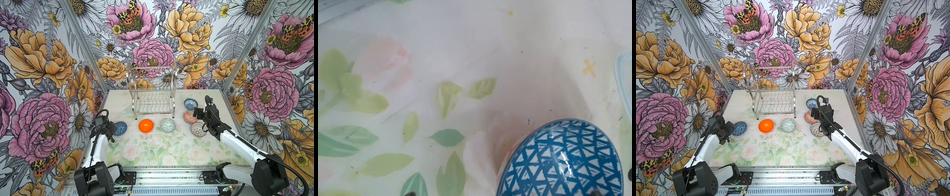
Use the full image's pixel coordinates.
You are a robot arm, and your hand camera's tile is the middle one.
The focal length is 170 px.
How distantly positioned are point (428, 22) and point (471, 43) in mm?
40

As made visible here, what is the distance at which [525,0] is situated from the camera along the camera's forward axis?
181 millimetres

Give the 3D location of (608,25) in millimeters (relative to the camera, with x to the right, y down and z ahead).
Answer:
(170, -87, 200)

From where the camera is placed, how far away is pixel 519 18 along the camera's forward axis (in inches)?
7.07

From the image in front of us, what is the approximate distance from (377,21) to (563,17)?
0.605ft

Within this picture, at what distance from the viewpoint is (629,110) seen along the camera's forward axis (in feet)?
0.663

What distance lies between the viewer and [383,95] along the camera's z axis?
0.158m

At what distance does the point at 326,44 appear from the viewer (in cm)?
15.4

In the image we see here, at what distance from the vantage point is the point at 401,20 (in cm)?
16.3

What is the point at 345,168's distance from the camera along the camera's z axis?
0.152 meters

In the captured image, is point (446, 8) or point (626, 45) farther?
point (626, 45)

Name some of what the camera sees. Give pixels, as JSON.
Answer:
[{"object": "navy bowl", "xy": [556, 183]}]

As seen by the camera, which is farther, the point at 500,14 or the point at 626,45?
the point at 626,45

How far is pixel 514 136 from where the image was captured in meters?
0.175

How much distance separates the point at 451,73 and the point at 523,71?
0.243 feet

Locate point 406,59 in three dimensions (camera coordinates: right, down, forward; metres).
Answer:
(-0.057, -0.030, 0.161)

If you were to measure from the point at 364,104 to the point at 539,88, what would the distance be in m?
0.160
